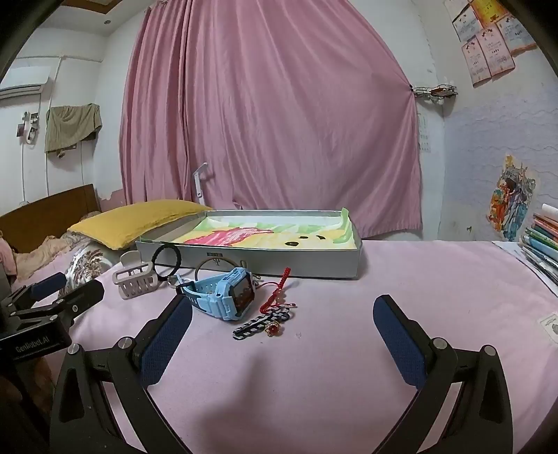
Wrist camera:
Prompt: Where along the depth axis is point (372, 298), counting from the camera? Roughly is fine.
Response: Somewhere near 8 in.

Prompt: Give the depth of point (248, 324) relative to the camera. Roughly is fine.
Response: Around 7 in.

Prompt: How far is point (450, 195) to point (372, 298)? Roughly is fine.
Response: That's roughly 55 in.

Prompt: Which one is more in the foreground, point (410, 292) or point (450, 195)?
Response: Point (410, 292), it seems.

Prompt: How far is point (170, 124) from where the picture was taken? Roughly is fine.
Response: Point (170, 124) sits about 53 in away.

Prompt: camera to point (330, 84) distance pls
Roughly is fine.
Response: It's roughly 42 in from the lens.

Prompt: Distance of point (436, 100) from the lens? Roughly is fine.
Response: 37 in.

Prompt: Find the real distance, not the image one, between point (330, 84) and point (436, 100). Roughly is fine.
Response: ~30 in

